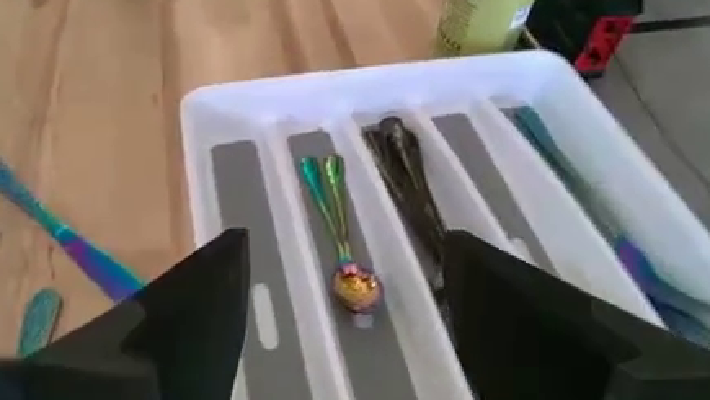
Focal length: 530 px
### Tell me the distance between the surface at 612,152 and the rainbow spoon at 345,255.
It comes to 8.1 in.

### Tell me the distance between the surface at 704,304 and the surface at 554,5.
It comes to 74.8 in.

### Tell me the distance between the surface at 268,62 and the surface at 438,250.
It comes to 9.2 in.

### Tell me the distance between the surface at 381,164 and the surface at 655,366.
It comes to 13.6 in.

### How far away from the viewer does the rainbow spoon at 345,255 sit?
Roughly 14.0 in from the viewpoint.

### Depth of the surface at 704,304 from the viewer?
Close to 13.3 in.

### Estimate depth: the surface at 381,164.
Its depth is about 15.9 in.

